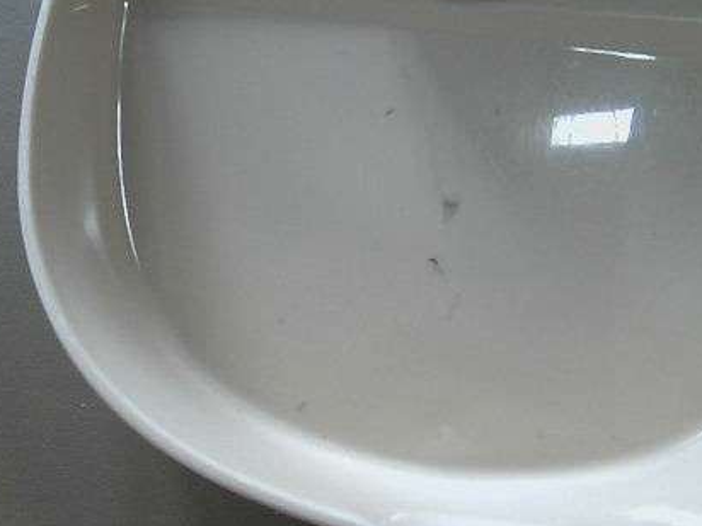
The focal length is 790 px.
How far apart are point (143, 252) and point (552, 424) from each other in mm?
120

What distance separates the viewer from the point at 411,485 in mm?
196

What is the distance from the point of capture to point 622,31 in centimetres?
24.3

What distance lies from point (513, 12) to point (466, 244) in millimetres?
74

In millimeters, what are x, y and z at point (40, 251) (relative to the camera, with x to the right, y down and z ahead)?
(-73, -3, 183)

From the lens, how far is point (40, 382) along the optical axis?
0.691 feet

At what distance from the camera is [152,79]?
0.767 ft

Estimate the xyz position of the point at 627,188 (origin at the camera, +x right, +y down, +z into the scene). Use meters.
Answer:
(0.078, -0.021, 0.230)

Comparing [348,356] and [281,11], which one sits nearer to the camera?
[348,356]

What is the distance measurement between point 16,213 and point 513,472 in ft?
0.51

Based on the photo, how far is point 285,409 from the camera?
0.21 m

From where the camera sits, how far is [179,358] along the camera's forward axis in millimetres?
210

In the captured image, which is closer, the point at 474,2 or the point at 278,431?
the point at 278,431

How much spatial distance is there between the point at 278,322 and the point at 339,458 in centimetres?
4.0

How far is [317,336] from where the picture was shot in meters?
0.21

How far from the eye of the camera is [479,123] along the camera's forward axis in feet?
0.77

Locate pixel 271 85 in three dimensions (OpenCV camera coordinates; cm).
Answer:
(-2.3, -5.2, 23.4)

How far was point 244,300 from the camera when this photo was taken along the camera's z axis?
21.7cm

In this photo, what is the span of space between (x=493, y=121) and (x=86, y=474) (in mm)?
150

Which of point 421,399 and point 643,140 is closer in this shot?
point 421,399

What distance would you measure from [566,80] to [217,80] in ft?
0.34
